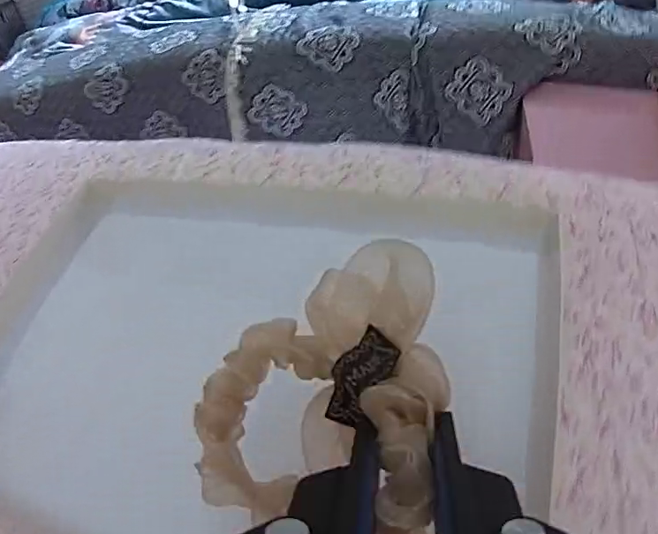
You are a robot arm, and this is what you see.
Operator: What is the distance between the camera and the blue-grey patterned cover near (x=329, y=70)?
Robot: Approximately 67.0 centimetres.
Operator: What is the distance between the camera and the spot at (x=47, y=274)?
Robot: Approximately 34.8 centimetres.
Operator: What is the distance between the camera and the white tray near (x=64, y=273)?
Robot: Approximately 36.1 centimetres.
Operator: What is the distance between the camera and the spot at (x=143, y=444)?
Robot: Approximately 26.0 centimetres.
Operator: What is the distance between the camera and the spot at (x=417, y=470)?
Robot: Approximately 11.2 centimetres.
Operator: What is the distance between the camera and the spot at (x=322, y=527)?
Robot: Approximately 8.3 centimetres.
